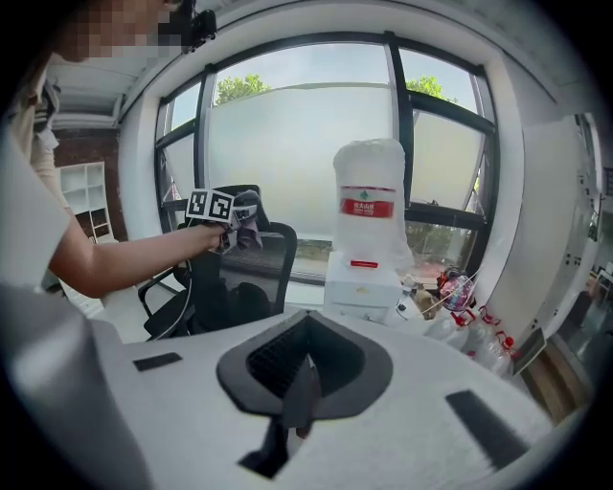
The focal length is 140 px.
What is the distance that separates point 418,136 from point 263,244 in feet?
4.154

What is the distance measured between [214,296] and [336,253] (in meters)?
0.628

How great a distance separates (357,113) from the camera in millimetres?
795

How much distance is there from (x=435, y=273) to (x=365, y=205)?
4.444 ft

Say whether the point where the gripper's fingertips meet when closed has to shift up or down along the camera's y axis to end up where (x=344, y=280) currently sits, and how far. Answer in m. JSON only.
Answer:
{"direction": "down", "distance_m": 0.095}

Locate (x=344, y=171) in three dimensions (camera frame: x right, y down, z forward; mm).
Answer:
(136, -253, 491)

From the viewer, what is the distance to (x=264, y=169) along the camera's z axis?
109.2 centimetres

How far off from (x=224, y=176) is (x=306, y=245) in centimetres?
101.7

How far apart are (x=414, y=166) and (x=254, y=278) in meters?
1.268

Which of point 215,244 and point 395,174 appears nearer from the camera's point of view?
point 215,244

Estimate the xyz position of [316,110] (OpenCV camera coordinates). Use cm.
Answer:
(6.8, -95.5, 84.6)

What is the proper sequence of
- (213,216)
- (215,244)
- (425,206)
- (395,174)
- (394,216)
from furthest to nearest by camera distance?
(425,206) → (394,216) → (395,174) → (215,244) → (213,216)

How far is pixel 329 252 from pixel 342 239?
0.706 metres

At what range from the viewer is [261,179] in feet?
3.700

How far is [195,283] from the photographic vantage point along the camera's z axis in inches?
21.62

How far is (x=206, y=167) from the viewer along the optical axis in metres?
1.176

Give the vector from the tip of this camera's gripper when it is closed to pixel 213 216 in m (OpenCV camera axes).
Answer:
(-0.201, -0.106, 0.179)

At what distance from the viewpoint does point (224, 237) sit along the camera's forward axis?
355mm

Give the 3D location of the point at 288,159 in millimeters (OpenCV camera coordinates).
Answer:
(-142, -627, 1023)

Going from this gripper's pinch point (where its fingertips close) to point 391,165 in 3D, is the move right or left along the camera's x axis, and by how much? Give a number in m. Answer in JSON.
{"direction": "right", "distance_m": 0.276}

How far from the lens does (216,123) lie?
1.018m

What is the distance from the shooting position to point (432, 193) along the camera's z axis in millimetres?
908

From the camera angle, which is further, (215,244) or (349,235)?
(349,235)

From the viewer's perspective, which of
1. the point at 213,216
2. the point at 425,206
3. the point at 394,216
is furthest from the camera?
the point at 425,206

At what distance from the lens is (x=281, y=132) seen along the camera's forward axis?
37.69 inches

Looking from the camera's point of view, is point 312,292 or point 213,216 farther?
point 312,292

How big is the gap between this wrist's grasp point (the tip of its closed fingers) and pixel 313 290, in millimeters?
1146
